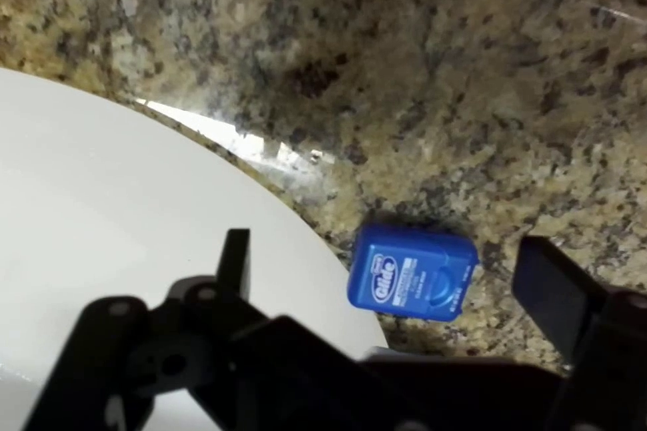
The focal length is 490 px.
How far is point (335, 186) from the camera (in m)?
0.215
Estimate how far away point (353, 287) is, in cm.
21.8
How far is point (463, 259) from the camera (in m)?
0.208
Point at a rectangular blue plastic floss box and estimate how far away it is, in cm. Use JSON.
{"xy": [414, 265], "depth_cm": 21.0}
